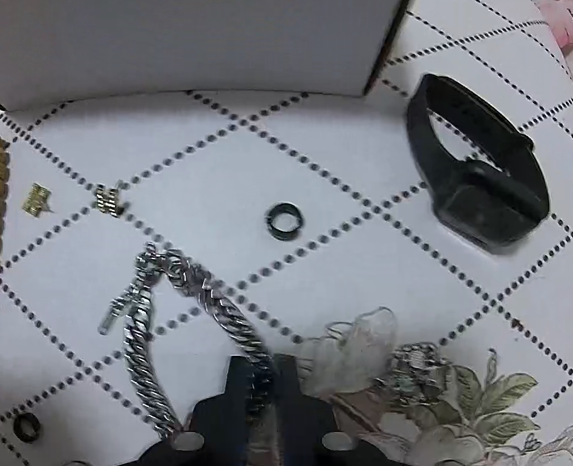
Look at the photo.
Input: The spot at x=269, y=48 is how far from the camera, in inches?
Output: 4.8
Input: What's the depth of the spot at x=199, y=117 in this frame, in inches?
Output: 5.7
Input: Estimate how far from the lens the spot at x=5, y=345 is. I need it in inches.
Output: 4.6
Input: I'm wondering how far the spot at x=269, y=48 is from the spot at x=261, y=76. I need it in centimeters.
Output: 1.8
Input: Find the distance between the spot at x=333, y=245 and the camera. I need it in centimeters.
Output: 13.5
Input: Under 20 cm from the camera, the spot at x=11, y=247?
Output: yes
